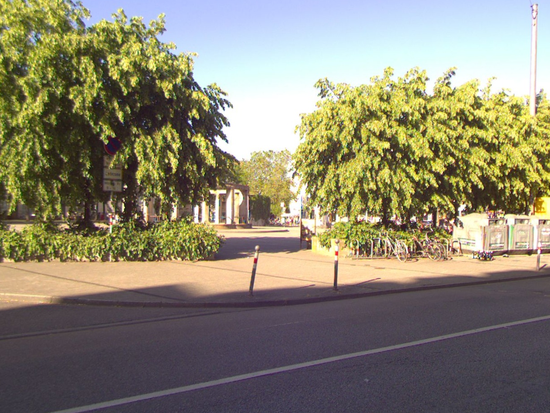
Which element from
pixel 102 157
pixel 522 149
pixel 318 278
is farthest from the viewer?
pixel 522 149

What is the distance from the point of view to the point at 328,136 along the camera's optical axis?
1596 centimetres

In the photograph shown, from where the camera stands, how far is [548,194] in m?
20.0

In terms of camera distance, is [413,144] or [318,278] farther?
[413,144]

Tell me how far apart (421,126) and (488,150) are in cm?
365

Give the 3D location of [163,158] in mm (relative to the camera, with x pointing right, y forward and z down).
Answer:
(-3309, 13187, -1383)

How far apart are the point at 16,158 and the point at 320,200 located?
34.0ft

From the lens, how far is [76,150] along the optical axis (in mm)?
12478

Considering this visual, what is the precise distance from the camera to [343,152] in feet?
57.8

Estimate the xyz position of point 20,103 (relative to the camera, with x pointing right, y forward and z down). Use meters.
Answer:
(-6.49, 11.31, -2.51)

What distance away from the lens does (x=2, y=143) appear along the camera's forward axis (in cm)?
1174

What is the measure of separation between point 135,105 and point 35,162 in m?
3.14

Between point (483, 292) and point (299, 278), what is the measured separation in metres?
4.02

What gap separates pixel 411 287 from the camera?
10111 millimetres

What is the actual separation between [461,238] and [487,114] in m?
4.85

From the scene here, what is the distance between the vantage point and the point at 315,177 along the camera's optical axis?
17.1 meters

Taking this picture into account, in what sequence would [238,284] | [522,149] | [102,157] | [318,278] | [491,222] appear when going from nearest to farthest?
[238,284]
[318,278]
[102,157]
[491,222]
[522,149]

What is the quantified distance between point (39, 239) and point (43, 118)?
11.0 ft

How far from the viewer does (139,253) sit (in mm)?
13858

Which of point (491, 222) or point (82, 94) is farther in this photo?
point (491, 222)

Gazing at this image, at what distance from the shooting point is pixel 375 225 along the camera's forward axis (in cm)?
1629

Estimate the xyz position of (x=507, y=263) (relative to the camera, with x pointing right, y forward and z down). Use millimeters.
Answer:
(7545, 14333, 1784)

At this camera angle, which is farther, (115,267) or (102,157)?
(102,157)
